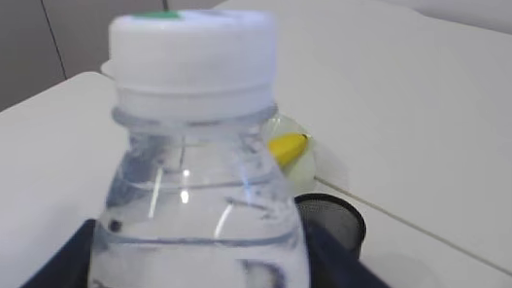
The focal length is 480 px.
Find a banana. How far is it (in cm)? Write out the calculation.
Pixel: (286, 147)
Endpoints: (283, 135), (297, 157)
Apparent span = sqrt((297 - 283)^2 + (157 - 135)^2) = 26 px
Physical span: about 3.7 cm
Depth = focal length * physical span / apparent span = 480 * 3.7 / 26 = 68.3 cm
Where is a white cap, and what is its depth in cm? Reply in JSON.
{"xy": [183, 64], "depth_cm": 8.1}
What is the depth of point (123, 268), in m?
0.088
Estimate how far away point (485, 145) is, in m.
0.691
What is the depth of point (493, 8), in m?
0.972
